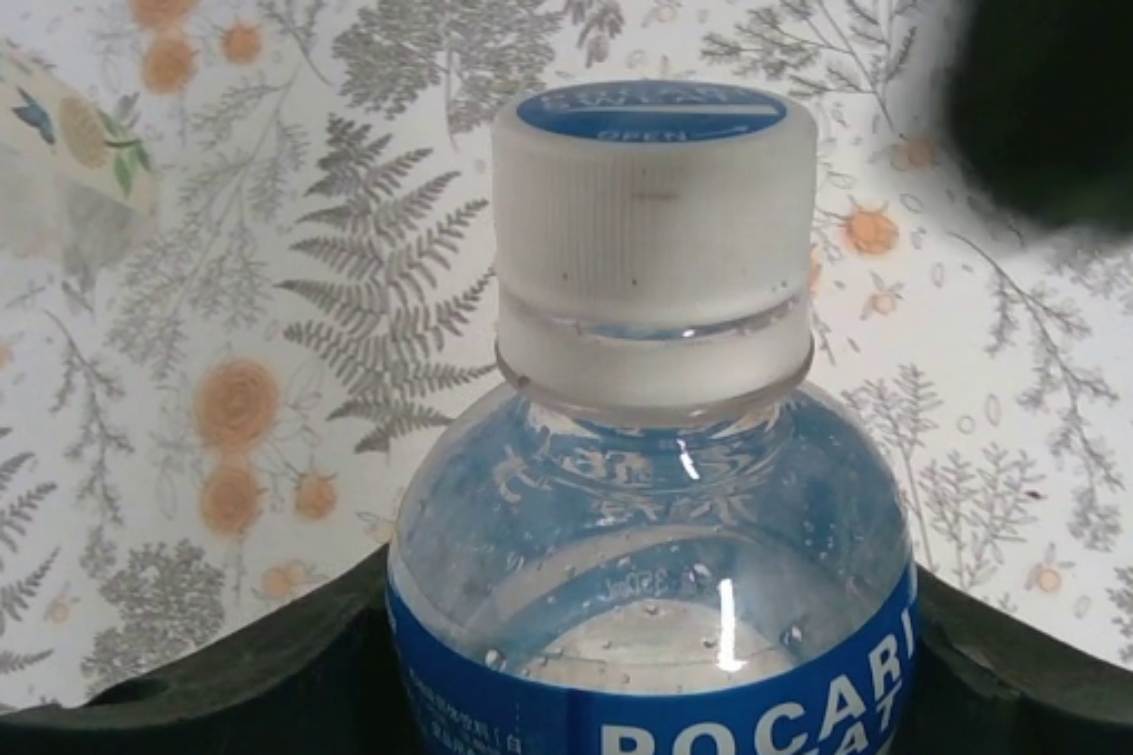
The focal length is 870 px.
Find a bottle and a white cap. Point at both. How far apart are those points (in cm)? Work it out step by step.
Bottle: at (653, 584), depth ≈ 8.0 cm
White cap: at (653, 201), depth ≈ 6.7 cm
Offset in the image plane ≈ 3.2 cm
Depth offset = 8.0 - 6.7 = 1.3 cm
Straight-line distance = √(offset in the image plane² + depth offset²) = √(3.2² + 1.3²) = 3.5 cm
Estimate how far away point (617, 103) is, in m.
0.076
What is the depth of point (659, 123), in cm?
7.0
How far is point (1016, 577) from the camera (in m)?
0.315
